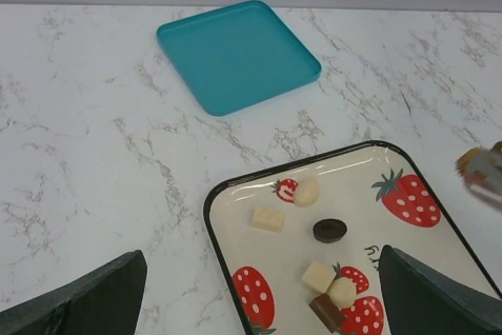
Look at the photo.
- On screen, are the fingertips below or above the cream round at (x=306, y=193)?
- The fingertips appear below the cream round at (x=306, y=193) in the image.
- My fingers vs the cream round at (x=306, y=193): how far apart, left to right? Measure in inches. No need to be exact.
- Something like 2in to the right.
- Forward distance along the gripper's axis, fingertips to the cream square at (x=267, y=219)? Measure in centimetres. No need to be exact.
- Approximately 20cm.
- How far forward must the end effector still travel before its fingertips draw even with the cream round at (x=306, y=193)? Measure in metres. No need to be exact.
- About 0.23m along the axis.
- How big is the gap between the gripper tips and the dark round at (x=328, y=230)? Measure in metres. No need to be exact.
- The gap is 0.30m.
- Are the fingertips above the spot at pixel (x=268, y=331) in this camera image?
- Yes.
